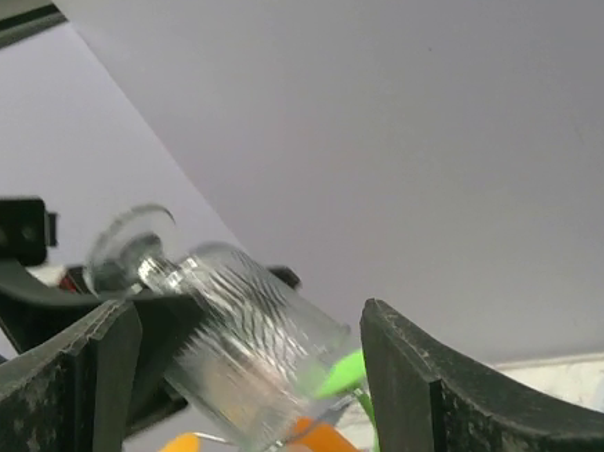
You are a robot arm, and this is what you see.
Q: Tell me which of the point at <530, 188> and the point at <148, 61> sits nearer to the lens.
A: The point at <530, 188>
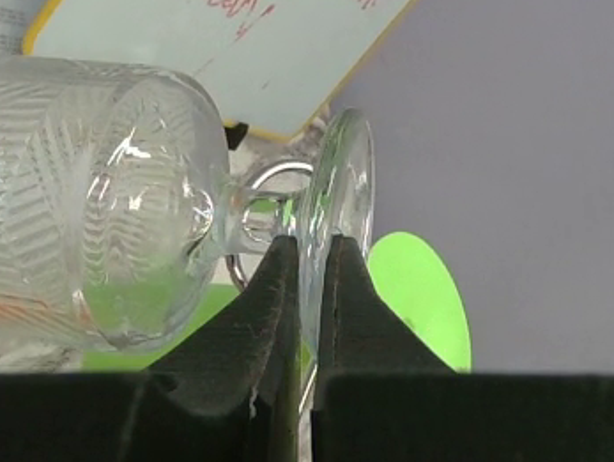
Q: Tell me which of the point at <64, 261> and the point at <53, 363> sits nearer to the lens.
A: The point at <64, 261>
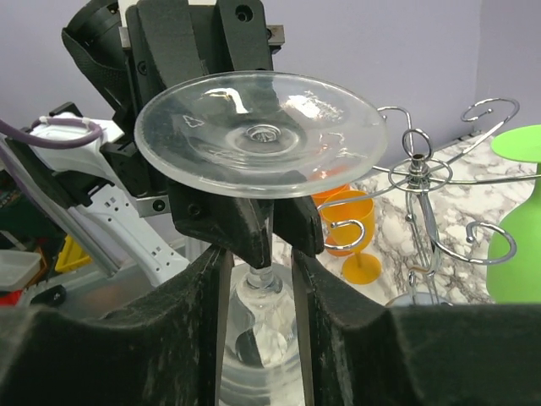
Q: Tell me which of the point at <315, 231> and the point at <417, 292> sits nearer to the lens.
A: The point at <315, 231>
